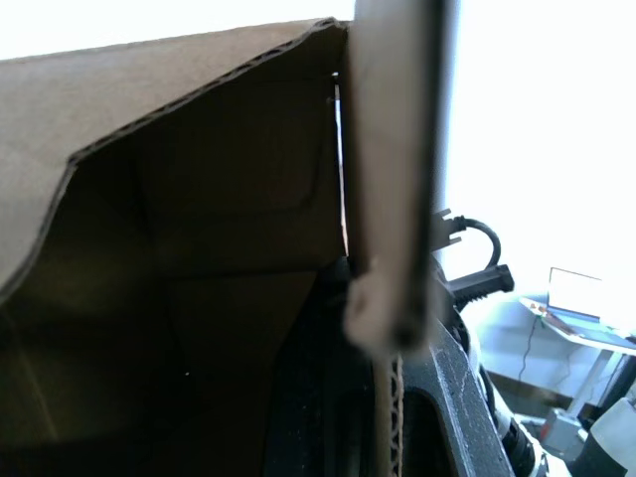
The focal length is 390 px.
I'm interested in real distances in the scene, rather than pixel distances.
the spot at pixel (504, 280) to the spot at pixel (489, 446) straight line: 0.132 meters
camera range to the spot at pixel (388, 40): 0.051 meters
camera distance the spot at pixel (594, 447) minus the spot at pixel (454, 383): 0.260 meters
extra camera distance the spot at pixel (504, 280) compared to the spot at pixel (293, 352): 0.110 meters
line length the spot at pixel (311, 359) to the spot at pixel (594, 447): 0.381 meters
